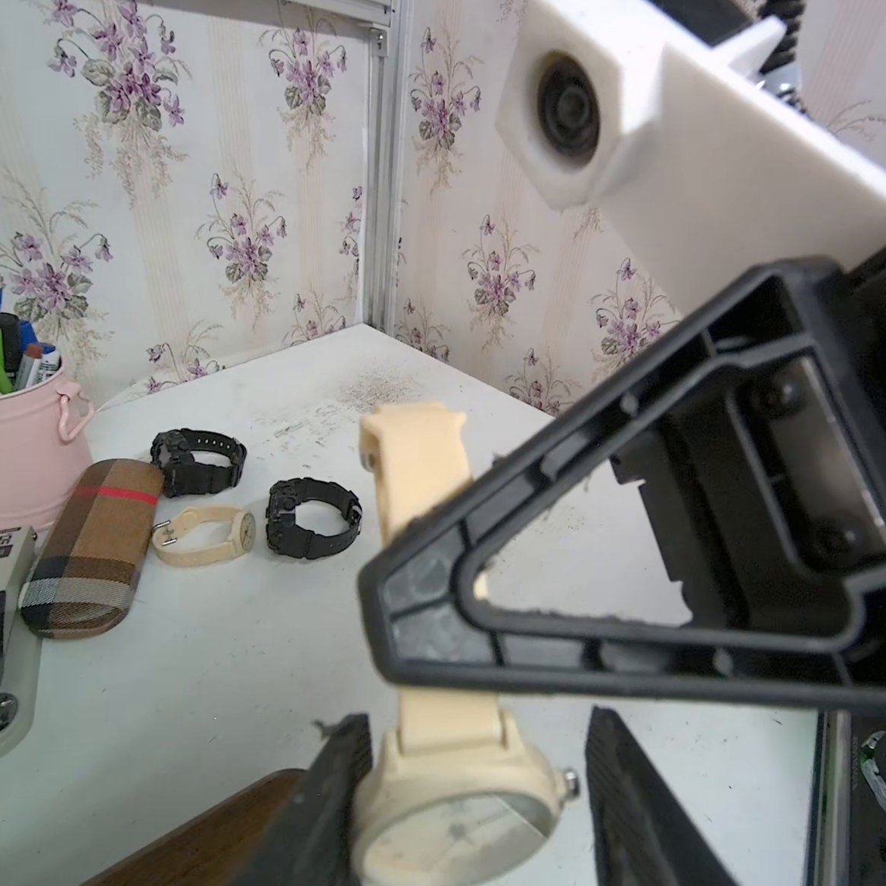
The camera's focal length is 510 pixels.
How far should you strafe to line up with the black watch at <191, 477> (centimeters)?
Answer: left: 25.4 cm
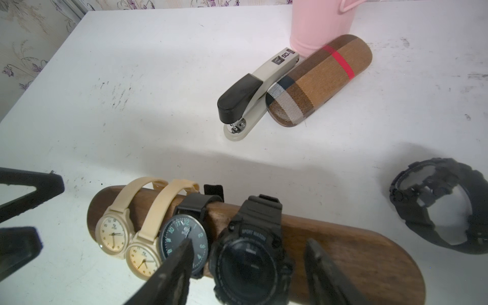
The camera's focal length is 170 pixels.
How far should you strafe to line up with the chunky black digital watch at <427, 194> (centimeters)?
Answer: right: 15.6 cm
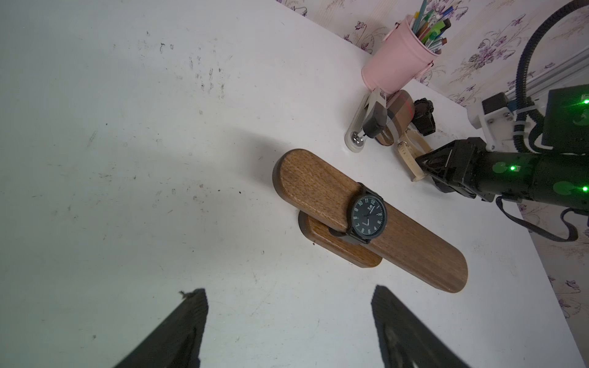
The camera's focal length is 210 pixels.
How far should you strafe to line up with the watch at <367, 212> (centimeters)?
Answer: right: 7.4 cm
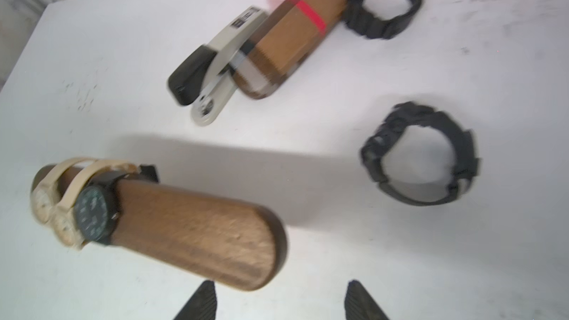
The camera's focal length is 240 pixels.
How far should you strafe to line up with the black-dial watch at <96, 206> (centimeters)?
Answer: left: 14.0 cm
